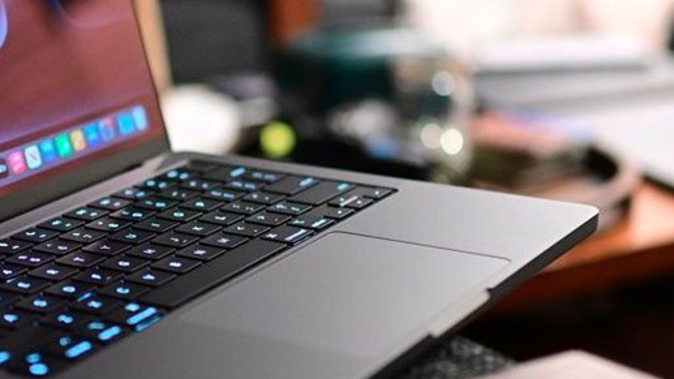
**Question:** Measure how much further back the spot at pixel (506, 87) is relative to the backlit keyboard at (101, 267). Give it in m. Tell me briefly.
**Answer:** Looks like 1.0 m.

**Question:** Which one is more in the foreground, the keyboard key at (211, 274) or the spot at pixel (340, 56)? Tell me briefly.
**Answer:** The nearer one is the keyboard key at (211, 274).

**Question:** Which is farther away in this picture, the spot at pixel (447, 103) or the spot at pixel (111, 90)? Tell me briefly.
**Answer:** That would be the spot at pixel (447, 103).

